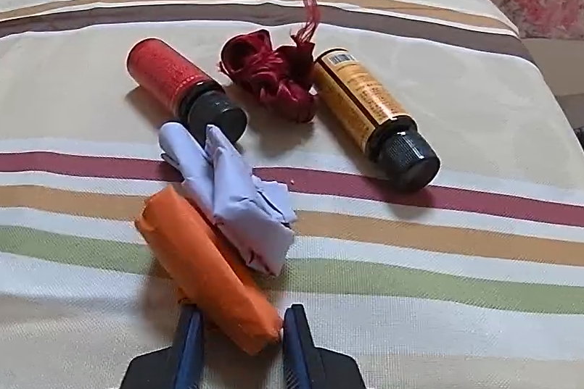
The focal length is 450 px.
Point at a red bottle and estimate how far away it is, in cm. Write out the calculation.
Location: (182, 82)
Edge pixels: (170, 112), (205, 72)
Span in the image = sqrt((205 - 170)^2 + (112 - 72)^2) = 53 px
Actual span ≈ 2.2 cm
Distance from the camera = focal length * actual span / span in the image = 450 * 2.2 / 53 = 18.7 cm
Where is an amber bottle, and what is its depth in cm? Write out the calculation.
Location: (370, 111)
Edge pixels: (351, 138), (396, 100)
Span in the image = sqrt((396 - 351)^2 + (138 - 100)^2) = 59 px
Actual span ≈ 2.3 cm
Distance from the camera = focal length * actual span / span in the image = 450 * 2.3 / 59 = 17.5 cm
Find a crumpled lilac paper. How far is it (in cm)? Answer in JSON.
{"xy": [231, 193], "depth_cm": 11.8}
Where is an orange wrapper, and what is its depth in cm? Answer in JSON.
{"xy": [215, 265], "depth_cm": 11.3}
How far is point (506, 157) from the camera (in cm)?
17.4
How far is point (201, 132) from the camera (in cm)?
16.8
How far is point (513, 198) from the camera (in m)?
0.159
